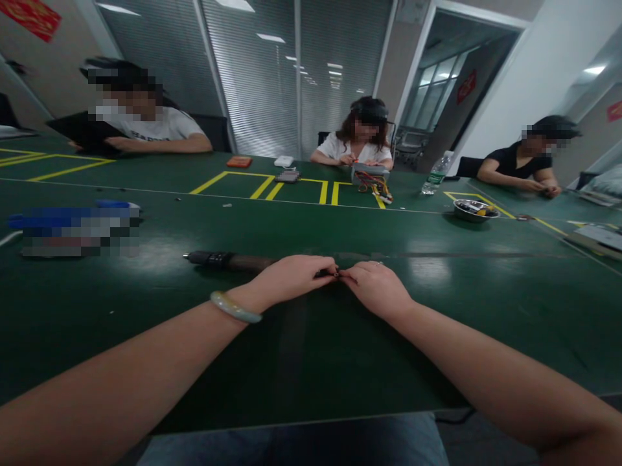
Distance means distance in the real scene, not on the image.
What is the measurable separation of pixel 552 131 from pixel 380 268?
1449 millimetres

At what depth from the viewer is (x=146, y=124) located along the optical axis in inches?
47.80

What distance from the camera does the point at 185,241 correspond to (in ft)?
1.629

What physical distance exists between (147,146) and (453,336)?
4.309 ft

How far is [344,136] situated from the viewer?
3.631 ft

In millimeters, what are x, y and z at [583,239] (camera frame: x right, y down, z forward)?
(864, 28, 463)

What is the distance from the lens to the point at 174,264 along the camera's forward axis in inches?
16.96

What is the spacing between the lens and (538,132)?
846mm

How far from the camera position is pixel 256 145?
2930 millimetres

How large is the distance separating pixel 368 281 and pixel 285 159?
0.948 meters

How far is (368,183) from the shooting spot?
768mm

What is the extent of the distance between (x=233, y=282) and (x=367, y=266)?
24.4 centimetres

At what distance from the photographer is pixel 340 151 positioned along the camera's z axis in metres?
1.205

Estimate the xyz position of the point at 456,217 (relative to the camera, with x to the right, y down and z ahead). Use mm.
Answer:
(523, -76, 627)

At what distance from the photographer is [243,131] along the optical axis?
9.100ft

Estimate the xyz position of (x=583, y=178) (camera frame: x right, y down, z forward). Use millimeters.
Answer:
(2365, -636, 1258)
